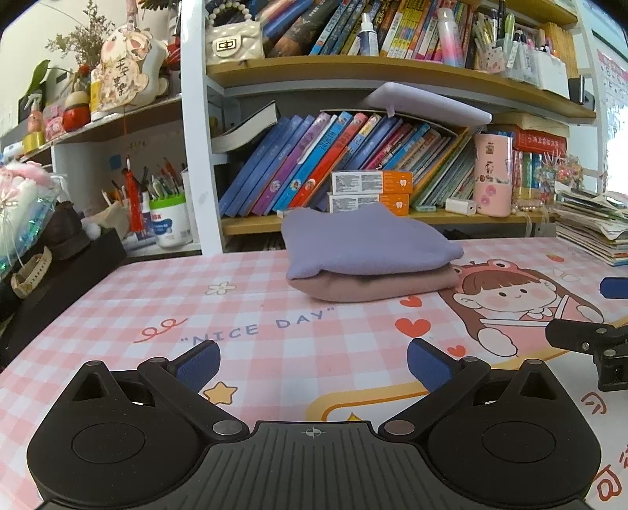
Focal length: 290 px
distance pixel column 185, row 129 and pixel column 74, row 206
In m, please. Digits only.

0.41

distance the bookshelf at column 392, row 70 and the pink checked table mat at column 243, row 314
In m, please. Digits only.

0.48

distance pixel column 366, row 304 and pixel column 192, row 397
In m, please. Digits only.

0.25

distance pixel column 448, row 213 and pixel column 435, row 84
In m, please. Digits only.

0.28

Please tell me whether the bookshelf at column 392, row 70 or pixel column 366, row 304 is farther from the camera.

bookshelf at column 392, row 70

